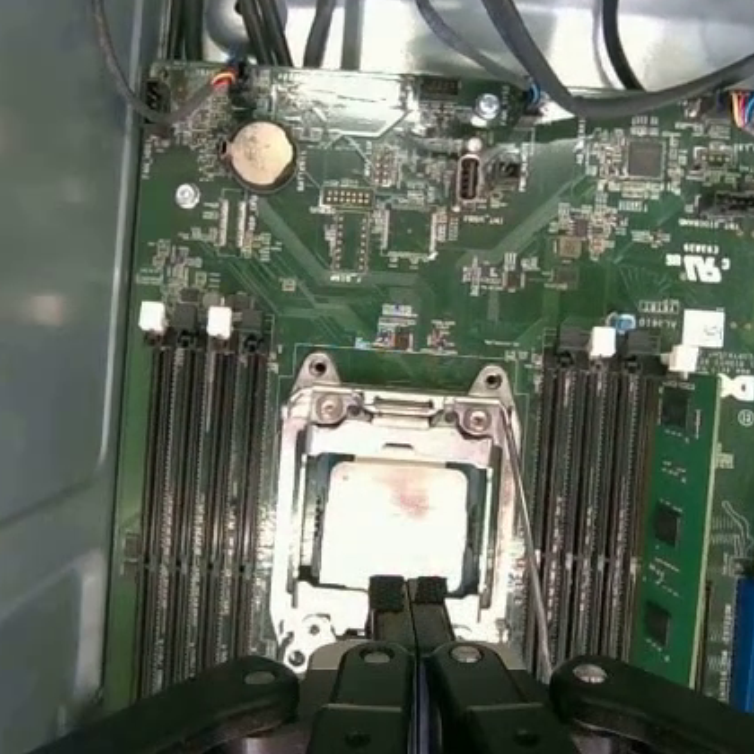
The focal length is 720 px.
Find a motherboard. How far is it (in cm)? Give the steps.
Location: (429, 302)
Opposite edges: (524, 652), (554, 115)
Apparent span = √((554 − 524)² + (652 − 115)²) = 538 px
Real span ≈ 17.2 cm
Depth = focal length × real span / apparent span = 720 × 17.2 / 538 = 23.0 cm
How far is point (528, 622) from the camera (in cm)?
22.6
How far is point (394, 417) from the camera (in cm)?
22.2
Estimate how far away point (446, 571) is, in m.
0.220
